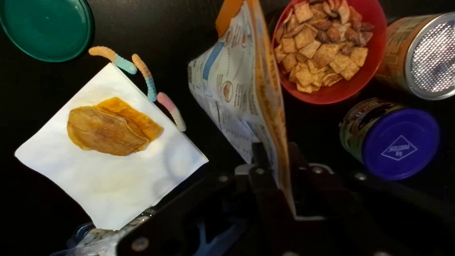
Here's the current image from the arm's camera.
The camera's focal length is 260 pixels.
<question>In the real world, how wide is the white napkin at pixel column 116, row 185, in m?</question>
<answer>0.168 metres.</answer>
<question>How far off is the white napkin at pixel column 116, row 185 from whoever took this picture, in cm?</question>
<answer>34.6 centimetres.</answer>
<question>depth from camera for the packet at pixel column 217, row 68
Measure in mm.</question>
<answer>194 millimetres.</answer>
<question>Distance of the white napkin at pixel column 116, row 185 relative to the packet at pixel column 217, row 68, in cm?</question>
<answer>23.9 centimetres.</answer>
